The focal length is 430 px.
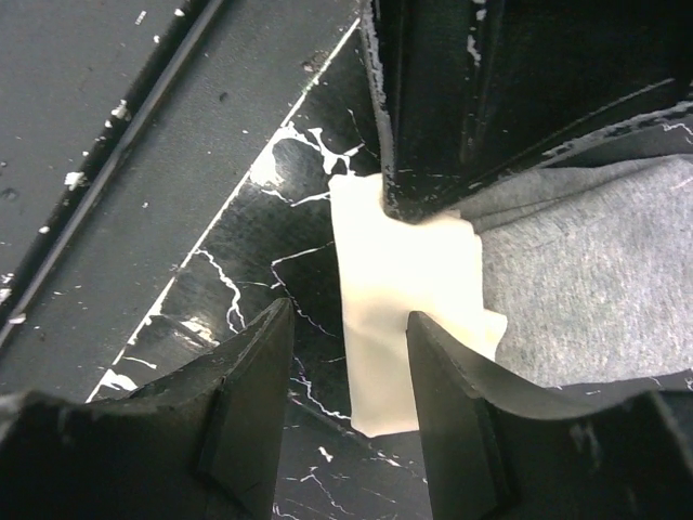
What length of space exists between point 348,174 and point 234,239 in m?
0.046

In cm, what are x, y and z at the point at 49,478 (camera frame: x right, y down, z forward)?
(-2.7, 1.9, 3.7)

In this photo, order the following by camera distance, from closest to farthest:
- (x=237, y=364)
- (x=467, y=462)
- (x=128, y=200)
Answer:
(x=467, y=462)
(x=237, y=364)
(x=128, y=200)

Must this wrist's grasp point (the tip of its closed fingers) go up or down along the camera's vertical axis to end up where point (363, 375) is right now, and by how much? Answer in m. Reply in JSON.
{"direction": "down", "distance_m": 0.020}

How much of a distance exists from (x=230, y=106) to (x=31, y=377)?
0.139m

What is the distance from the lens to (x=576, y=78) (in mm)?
76

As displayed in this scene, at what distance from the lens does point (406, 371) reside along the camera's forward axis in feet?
0.497

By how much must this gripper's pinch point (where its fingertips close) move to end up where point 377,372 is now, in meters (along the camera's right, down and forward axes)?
(0.011, 0.019, 0.002)

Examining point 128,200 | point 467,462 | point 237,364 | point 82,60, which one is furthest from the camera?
point 128,200

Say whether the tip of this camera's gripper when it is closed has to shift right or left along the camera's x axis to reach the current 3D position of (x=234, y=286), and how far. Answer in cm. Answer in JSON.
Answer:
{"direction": "left", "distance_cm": 4.1}

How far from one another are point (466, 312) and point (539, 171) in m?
0.056

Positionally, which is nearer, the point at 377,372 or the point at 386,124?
the point at 386,124

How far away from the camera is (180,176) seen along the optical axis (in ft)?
0.515

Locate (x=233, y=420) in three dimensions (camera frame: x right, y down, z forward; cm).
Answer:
(-2.2, 2.9, 7.9)

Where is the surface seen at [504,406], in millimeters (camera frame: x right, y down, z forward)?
(24, 22, 66)

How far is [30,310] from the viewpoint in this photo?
167 millimetres

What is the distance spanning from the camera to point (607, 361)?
155 millimetres

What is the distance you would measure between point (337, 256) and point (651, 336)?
4.65 inches

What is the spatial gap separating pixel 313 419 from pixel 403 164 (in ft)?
0.364

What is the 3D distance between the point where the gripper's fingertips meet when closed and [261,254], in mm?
38

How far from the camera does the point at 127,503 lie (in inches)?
1.95

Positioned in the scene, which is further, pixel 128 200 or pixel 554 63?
pixel 128 200

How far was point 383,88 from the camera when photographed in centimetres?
9.8

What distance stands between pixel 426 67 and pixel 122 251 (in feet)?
0.438

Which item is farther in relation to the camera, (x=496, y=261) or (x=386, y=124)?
(x=496, y=261)

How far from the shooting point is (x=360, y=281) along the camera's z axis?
143mm

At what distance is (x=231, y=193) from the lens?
15.8cm
